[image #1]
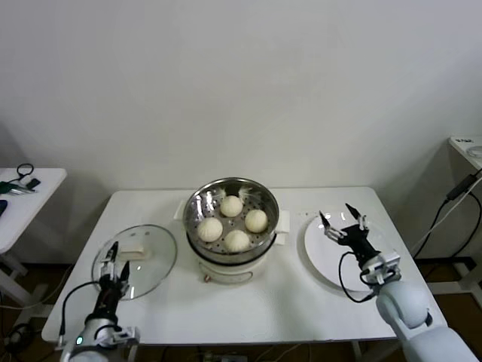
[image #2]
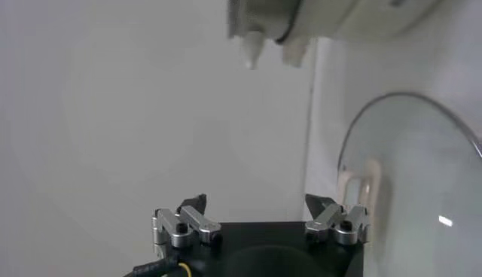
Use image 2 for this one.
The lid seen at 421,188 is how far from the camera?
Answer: About 272 mm
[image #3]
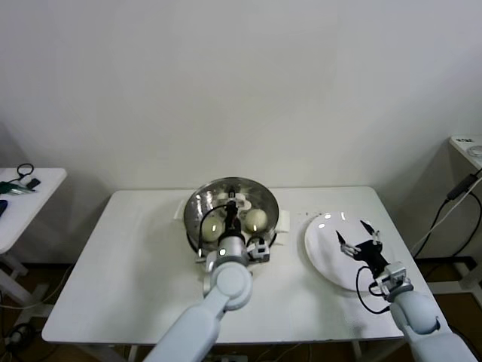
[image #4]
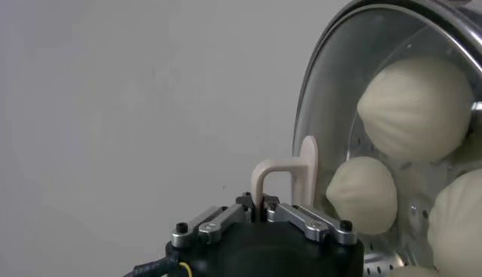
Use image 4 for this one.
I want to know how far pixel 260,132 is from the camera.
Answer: About 482 mm
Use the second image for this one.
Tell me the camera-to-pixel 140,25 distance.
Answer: About 575 mm
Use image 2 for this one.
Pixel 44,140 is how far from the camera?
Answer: About 611 mm
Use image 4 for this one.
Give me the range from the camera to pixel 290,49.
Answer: About 463 mm
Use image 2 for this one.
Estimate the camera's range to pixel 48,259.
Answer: About 675 mm
